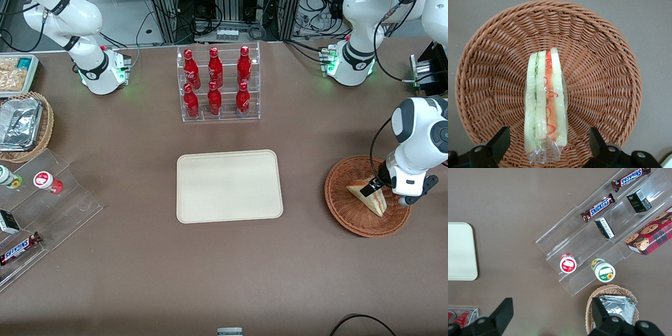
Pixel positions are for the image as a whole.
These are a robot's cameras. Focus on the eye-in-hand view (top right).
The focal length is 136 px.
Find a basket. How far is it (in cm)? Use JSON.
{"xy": [605, 84], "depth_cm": 25.3}
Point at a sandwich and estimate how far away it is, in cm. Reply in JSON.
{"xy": [545, 105], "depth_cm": 16.2}
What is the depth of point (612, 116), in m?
0.24
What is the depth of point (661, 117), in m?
0.28
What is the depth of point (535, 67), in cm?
19.9
